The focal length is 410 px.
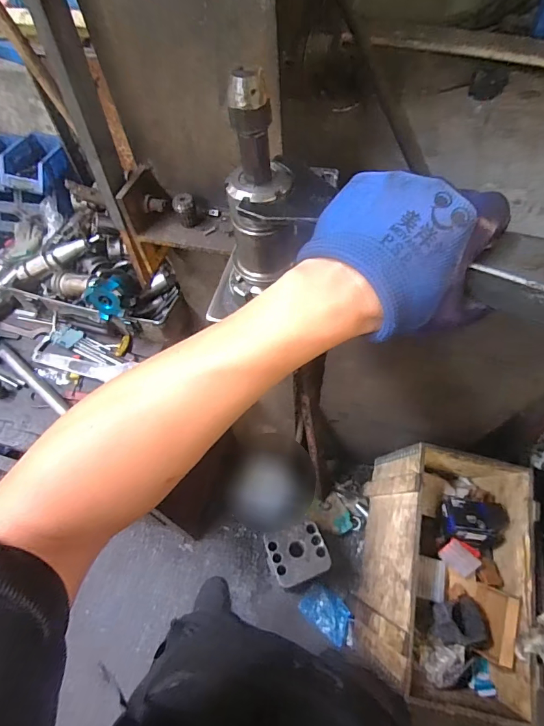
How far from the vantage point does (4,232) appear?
1033 mm

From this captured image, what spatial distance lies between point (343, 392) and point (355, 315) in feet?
2.578

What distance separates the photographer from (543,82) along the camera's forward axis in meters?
0.639

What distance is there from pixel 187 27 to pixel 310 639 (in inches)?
54.84

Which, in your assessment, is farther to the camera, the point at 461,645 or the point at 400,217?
the point at 461,645

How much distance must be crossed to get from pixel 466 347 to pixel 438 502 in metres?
0.567

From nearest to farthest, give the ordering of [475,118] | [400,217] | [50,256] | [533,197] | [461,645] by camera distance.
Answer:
1. [400,217]
2. [475,118]
3. [533,197]
4. [50,256]
5. [461,645]

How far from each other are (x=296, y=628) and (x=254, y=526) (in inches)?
12.45

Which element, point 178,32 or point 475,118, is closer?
point 178,32

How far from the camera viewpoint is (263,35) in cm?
40.3

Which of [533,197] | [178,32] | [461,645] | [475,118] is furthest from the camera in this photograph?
[461,645]

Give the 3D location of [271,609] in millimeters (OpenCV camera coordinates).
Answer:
(-3, 752, 1242)

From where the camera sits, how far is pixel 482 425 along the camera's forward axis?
2.776 ft

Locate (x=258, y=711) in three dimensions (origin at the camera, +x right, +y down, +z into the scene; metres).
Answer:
(-0.011, 0.286, 0.334)

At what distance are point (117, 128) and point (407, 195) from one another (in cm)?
44.6

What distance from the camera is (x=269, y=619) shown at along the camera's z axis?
1.228m

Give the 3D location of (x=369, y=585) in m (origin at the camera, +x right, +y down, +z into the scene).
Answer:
(0.264, 0.605, 1.107)

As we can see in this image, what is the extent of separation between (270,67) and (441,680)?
45.34 inches

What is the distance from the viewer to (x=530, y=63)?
63.2 cm

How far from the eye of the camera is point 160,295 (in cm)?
82.2

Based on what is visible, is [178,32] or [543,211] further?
[543,211]

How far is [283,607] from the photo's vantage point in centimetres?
124.1

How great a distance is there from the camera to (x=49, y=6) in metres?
0.403
